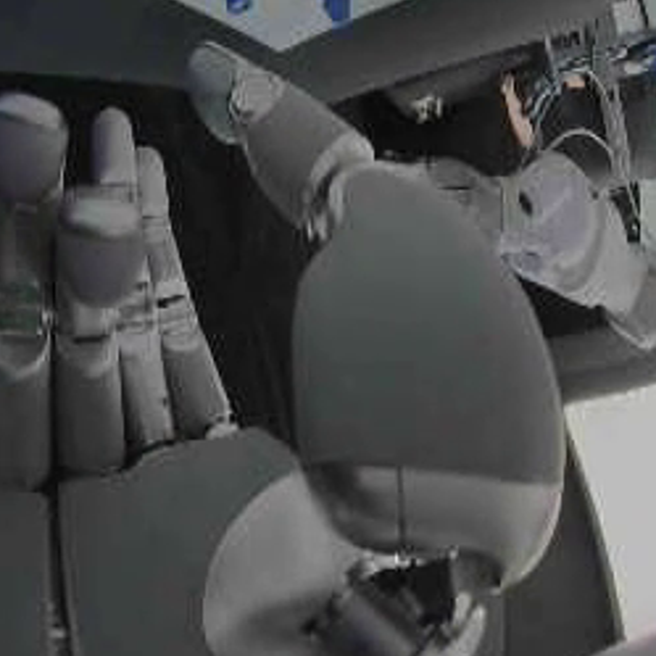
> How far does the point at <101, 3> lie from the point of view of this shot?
140 mm
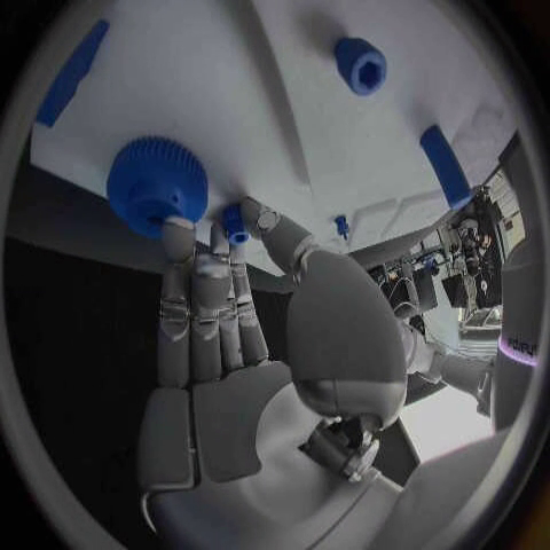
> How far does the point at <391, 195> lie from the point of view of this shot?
130 mm
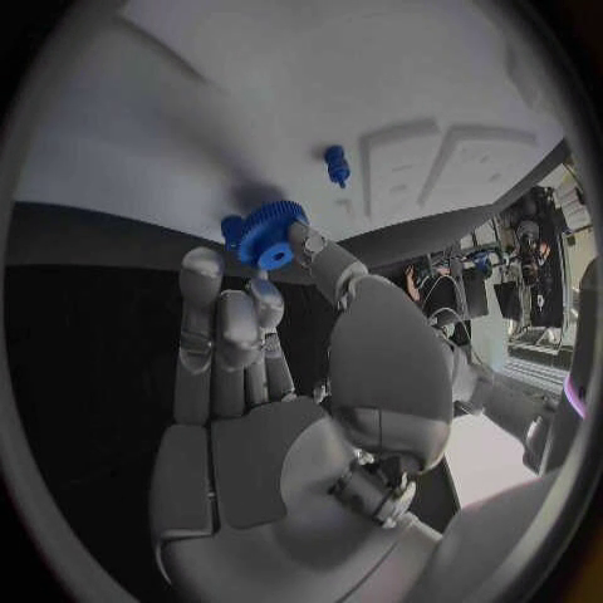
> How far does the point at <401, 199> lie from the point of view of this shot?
147 mm
